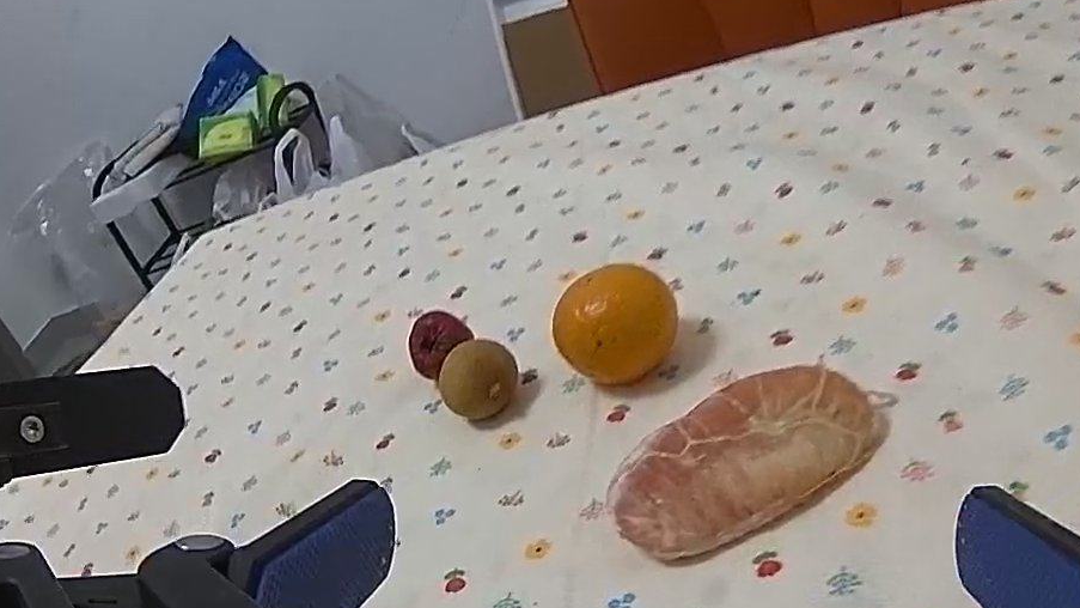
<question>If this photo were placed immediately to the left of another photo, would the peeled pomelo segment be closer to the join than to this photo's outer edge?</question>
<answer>yes</answer>
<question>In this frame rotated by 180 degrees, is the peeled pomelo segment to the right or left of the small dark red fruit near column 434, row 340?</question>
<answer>left</answer>
